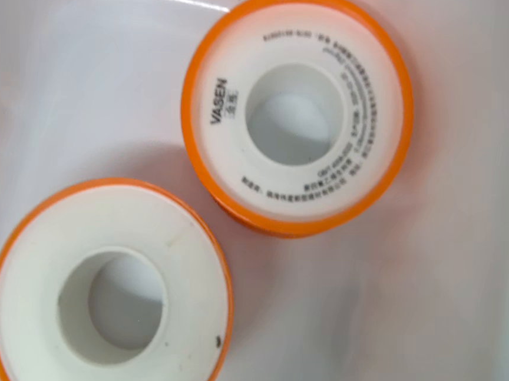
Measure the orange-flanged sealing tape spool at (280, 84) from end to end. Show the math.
True span: about 7.0 cm
Edge pixels: (234, 7), (359, 213)
Span in pixels = sqrt((359 - 234)^2 + (213 - 7)^2) = 241 px
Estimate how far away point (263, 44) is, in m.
0.122
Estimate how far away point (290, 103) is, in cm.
14.2
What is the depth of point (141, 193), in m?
0.117
